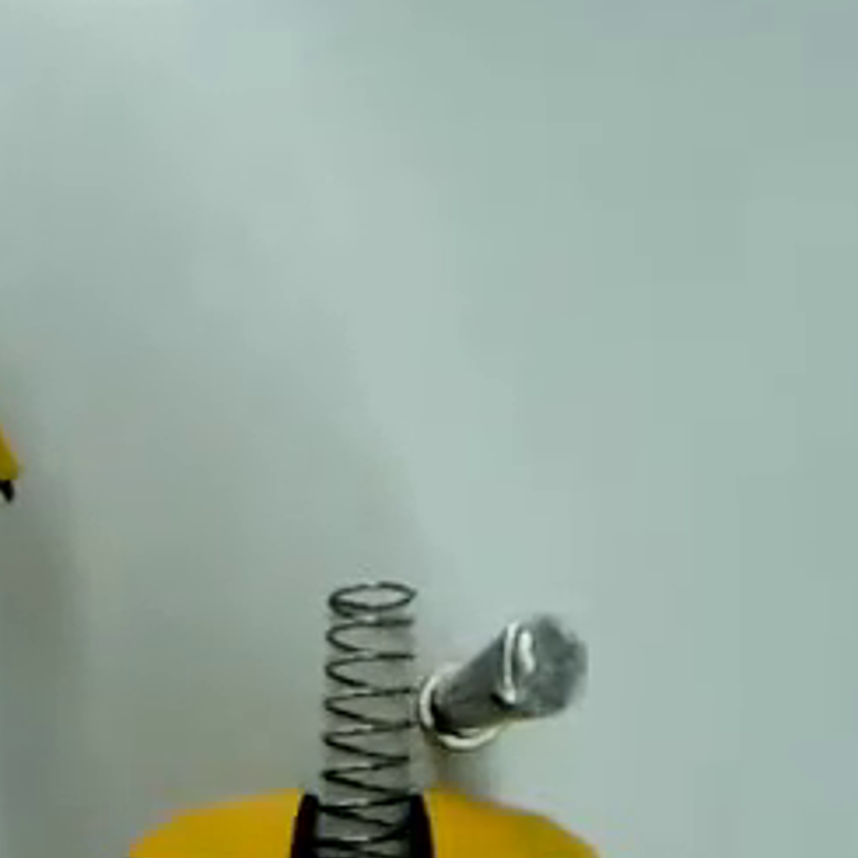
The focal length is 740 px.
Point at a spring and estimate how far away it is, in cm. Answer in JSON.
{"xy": [365, 800], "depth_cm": 12.3}
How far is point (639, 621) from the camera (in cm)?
13.7
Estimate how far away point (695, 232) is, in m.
0.181
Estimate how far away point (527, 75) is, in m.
0.207
